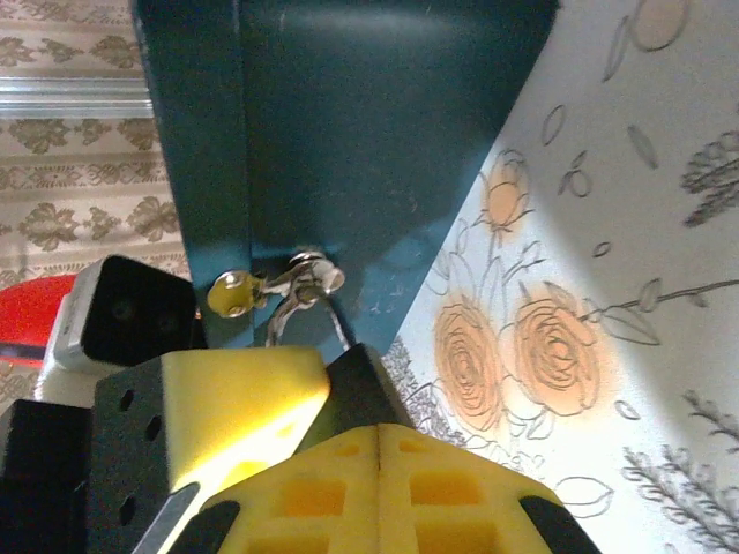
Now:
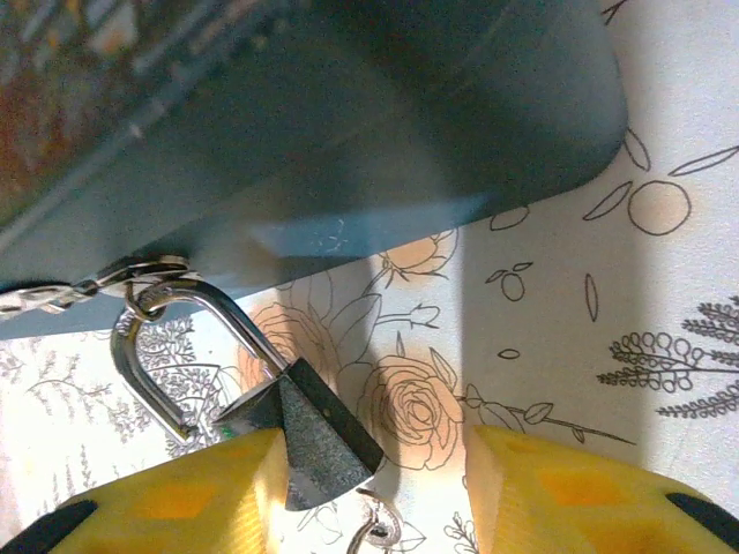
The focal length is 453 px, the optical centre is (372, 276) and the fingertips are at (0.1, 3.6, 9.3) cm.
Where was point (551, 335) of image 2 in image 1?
[627, 207]
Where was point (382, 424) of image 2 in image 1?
[538, 378]
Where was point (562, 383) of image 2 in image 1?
[658, 250]
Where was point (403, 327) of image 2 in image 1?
[521, 274]
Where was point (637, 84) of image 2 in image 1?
out of view
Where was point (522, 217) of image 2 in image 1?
[562, 117]
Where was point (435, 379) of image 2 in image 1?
[559, 309]
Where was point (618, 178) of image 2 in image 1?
[613, 21]
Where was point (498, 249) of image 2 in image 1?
[556, 158]
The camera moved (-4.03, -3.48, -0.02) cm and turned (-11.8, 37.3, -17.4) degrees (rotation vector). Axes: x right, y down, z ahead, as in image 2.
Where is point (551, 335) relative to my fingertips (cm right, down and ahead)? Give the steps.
In image 1: (627, 207)
Lens distortion: small
With the camera's turn undone = (627, 207) rotated by (11.8, -37.3, 17.4) degrees = (337, 152)
Disparity in x = 337 - 551 = -214 px
Pixels from centre = 337 - 372 = -35 px
Depth = (focal length * move right - pixels from centre * move ahead) / disparity = (453 * (-4.03) - (-35) * (-0.02)) / (-214) = (-1825.59 - 0.7) / (-214) = -1826.29 / (-214) = 8.5 cm
Right of the camera = (x - centre x) * depth / focal length = (551 - 372) * 8.5 / 453 = 3.4 cm
Down from the camera = (y - centre y) * depth / focal length = (335 - 276) * 8.5 / 453 = 1.1 cm
Offset = (right, down, depth) - fingertips = (3.4, 1.1, 8.5) - (0.1, 3.6, 9.3) = (3.3, -2.5, -0.8) cm
Between the fingers? no
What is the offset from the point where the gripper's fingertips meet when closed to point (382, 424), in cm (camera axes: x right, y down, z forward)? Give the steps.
In image 1: (538, 378)
Lens distortion: small
With the camera's turn undone = (538, 378) rotated by (11.8, -37.3, 17.4) degrees = (212, 279)
Disparity in x = 212 - 382 = -170 px
Pixels from centre = 212 - 372 = -160 px
Depth = (focal length * move right - pixels from centre * move ahead) / disparity = (453 * (-4.03) - (-160) * (-0.02)) / (-170) = (-1825.59 - 3.2) / (-170) = -1828.79 / (-170) = 10.8 cm
Right of the camera = (x - centre x) * depth / focal length = (382 - 372) * 10.8 / 453 = 0.2 cm
Down from the camera = (y - centre y) * depth / focal length = (424 - 276) * 10.8 / 453 = 3.5 cm
Offset = (right, down, depth) - fingertips = (0.2, 3.5, 10.8) - (0.1, 3.6, 9.3) = (0.1, -0.1, 1.5) cm
Between the fingers? maybe
